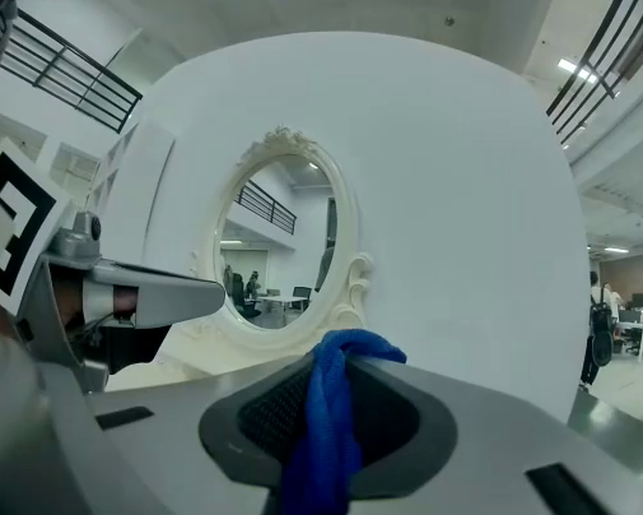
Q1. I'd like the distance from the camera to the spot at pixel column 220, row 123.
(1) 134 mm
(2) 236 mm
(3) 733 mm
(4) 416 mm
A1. 3

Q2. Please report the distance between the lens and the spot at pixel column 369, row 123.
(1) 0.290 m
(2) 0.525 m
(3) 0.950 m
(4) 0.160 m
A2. 2

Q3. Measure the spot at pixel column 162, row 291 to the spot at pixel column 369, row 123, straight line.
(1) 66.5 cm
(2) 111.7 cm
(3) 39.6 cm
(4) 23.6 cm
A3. 1

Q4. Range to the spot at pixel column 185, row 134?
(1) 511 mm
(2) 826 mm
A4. 2

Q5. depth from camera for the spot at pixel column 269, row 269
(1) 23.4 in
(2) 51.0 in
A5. 1

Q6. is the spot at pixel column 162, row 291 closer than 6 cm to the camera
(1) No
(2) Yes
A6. 1

